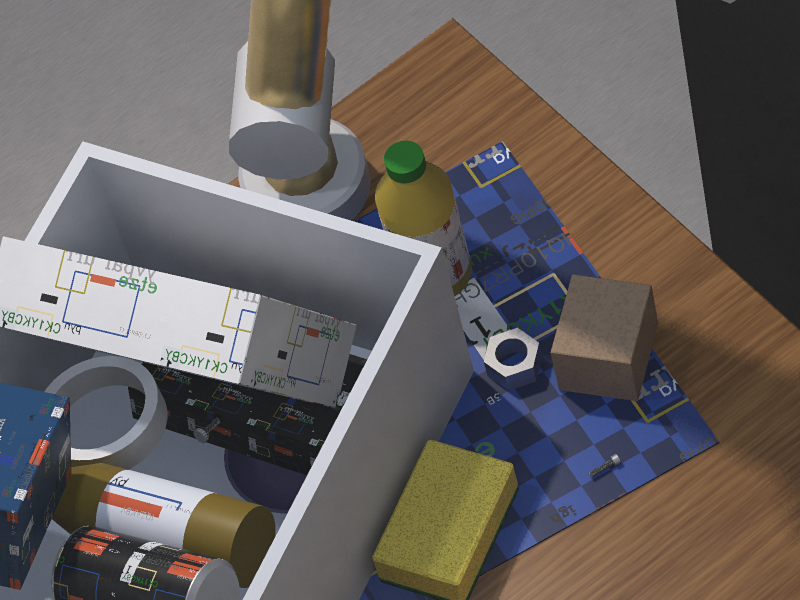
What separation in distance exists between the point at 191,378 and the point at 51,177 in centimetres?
108.1

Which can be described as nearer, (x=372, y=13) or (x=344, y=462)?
(x=344, y=462)

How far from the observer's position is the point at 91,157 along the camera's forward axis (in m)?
2.651

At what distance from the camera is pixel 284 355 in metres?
2.520

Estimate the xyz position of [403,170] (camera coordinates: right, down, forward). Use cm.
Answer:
(0.3, -9.6, 261.7)

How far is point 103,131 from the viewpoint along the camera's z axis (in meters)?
3.711

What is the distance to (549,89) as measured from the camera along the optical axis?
3.650m

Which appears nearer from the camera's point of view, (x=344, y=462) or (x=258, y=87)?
(x=344, y=462)

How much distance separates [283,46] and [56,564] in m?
0.421

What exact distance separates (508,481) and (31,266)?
1.261ft

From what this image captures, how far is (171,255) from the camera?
2.729m

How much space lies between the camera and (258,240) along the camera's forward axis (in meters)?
2.646

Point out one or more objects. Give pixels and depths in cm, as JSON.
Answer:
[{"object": "bolt", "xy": [606, 465], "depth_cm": 262.6}, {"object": "bottle", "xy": [423, 207], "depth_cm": 264.0}]

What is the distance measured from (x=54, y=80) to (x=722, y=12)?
966 millimetres

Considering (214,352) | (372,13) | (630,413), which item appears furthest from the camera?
(372,13)

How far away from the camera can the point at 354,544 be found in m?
2.561

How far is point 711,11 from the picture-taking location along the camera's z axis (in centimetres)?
306.0

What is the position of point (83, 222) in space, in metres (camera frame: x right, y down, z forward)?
(-0.240, -0.059, 2.674)
